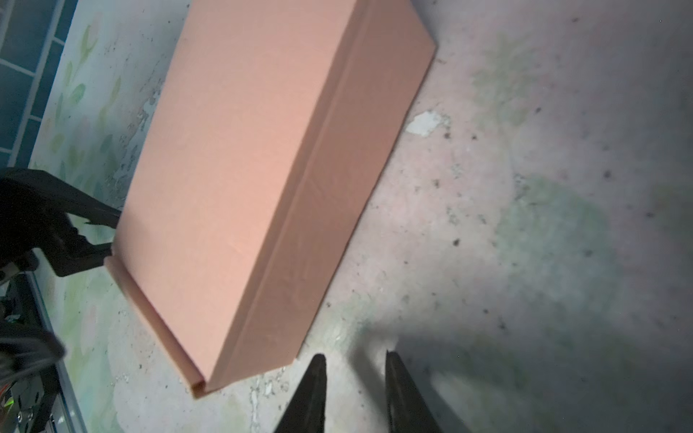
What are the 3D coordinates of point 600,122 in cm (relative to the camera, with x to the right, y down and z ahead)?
(7.9, -3.1, 7.8)

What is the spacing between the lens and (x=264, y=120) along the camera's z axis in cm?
8.7

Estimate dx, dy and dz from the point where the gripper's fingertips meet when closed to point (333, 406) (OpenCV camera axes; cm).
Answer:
(-0.7, 2.4, 1.3)

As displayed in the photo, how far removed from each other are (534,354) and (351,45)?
0.360 feet

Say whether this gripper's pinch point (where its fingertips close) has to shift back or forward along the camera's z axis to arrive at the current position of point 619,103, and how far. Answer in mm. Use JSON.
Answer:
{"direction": "back", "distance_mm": 18}

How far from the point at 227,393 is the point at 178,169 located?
116 mm

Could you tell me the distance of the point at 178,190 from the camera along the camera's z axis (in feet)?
0.356

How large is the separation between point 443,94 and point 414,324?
0.289ft

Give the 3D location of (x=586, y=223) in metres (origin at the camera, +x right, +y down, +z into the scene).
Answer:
(0.074, -0.001, 0.077)

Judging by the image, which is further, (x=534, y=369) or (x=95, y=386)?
(x=95, y=386)

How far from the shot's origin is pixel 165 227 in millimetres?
111

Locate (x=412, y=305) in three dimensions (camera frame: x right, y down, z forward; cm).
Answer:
(2.4, 2.9, 9.7)

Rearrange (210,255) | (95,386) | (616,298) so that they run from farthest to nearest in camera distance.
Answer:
(95,386) > (210,255) > (616,298)

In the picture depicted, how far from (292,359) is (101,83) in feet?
1.202

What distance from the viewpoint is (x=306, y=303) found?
108 millimetres

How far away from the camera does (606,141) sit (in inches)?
3.03

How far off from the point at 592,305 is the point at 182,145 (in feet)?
0.540

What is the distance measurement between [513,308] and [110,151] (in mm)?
352

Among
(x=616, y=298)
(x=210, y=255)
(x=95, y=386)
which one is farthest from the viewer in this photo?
(x=95, y=386)

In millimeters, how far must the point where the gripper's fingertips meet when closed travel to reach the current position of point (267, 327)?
35

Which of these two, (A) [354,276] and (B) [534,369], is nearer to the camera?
(B) [534,369]

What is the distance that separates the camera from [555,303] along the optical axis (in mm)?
78

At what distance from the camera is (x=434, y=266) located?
0.313 ft

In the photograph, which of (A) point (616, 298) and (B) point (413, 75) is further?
(B) point (413, 75)

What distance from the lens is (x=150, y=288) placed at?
0.364 ft

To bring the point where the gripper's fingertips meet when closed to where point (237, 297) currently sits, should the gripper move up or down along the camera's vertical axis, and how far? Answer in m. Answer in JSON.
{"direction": "up", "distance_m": 0.028}

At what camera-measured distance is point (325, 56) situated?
0.253ft
